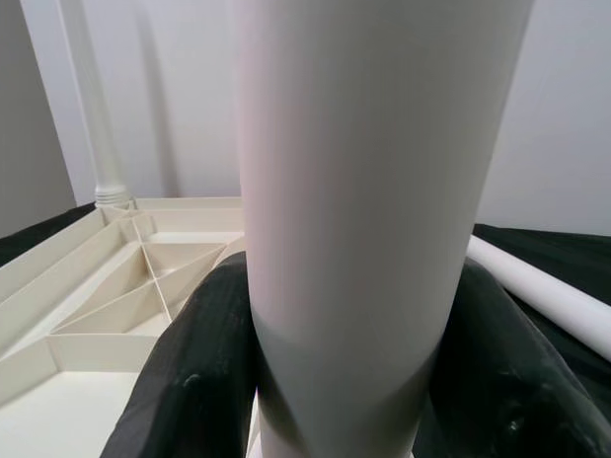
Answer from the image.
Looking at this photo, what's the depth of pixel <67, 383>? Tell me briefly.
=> Close to 11 inches.
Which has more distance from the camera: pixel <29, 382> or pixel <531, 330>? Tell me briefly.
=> Pixel <29, 382> sits farther back.
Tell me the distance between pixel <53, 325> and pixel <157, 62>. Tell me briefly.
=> Roughly 16 inches.
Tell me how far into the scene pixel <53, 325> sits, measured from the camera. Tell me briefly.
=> It's about 14 inches away.
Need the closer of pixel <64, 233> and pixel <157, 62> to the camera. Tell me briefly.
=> pixel <64, 233>
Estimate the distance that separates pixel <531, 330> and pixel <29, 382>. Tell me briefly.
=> Roughly 13 inches in a straight line.
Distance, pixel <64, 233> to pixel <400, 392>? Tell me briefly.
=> About 20 inches, straight-line.
